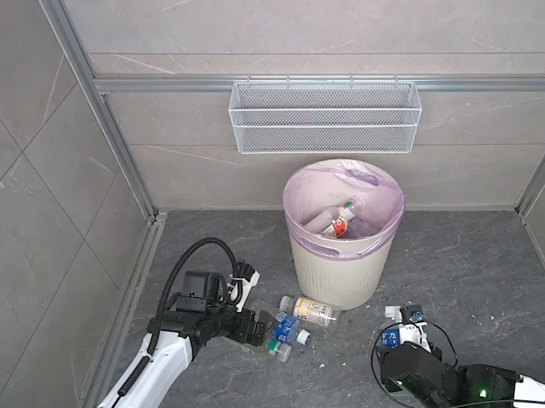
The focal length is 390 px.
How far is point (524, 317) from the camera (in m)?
0.998
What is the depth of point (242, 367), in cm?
91.0
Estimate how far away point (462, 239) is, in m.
1.160
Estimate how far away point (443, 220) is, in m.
1.203
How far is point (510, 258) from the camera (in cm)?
111.7
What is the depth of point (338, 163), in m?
0.928
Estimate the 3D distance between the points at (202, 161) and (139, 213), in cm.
28.8
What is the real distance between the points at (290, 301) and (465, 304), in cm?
45.8
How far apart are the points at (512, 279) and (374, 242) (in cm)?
51.2
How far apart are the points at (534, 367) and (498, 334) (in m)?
0.101
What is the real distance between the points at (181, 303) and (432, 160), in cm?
80.9
